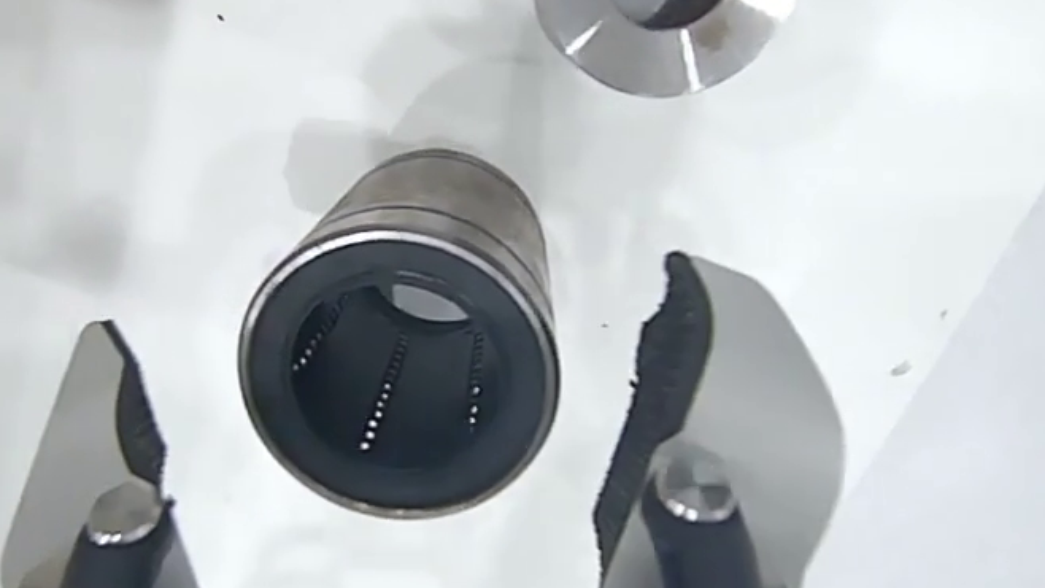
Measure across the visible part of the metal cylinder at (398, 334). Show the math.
Real span ≈ 4.8 cm
Opposite edges: (240, 352), (551, 318)
Span in pixels = sqrt((551 - 240)^2 + (352 - 318)^2) = 313 px
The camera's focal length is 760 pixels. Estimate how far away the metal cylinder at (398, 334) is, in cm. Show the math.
Depth = focal length * real span / span in pixels = 760 * 4.8 / 313 = 11.7 cm
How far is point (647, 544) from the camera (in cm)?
8.3
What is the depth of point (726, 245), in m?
0.17
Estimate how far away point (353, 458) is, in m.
0.12
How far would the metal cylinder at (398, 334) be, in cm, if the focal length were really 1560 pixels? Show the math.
Depth = focal length * real span / span in pixels = 1560 * 4.8 / 313 = 23.9 cm
